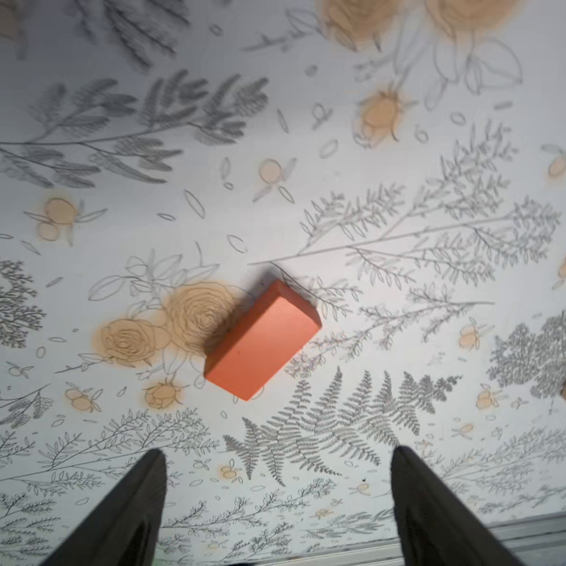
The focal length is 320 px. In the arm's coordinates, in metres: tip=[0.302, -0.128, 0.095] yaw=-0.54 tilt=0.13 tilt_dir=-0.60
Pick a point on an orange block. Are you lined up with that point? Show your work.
Orange block: pixel (277, 327)
Going straight down, the gripper lands at: (255, 328)
Error right in the picture ≈ 0.010 m
Error up in the picture ≈ 0.000 m
Picture right, in the arm's axes = (cos(yaw), sin(yaw)) = (cos(-0.54), sin(-0.54)) = (0.858, -0.514)
Picture up, in the arm's axes = (-sin(yaw), cos(yaw)) = (0.514, 0.858)
Move = error right × picture right + error up × picture up = 0.010 × (0.858, -0.514) + 0.000 × (0.514, 0.858) = (0.009, -0.005) m
Goal = tip + move = (0.302, -0.128) + (0.009, -0.005) = (0.311, -0.133) m
Length of the move = √(0.009² + (-0.005)²) = 0.010 m
Lined up (within 0.02 m)? 0.010 < 0.02, so yes
